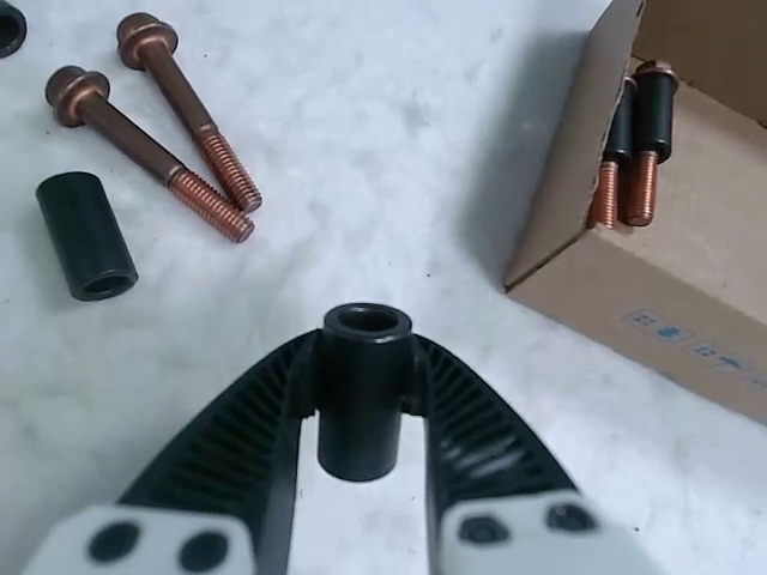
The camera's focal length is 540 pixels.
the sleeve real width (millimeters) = 21
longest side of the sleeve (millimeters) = 40
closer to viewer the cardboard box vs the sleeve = sleeve
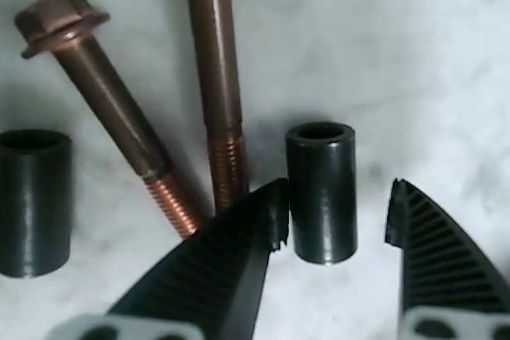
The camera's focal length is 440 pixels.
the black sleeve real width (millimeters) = 17
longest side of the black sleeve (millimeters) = 37
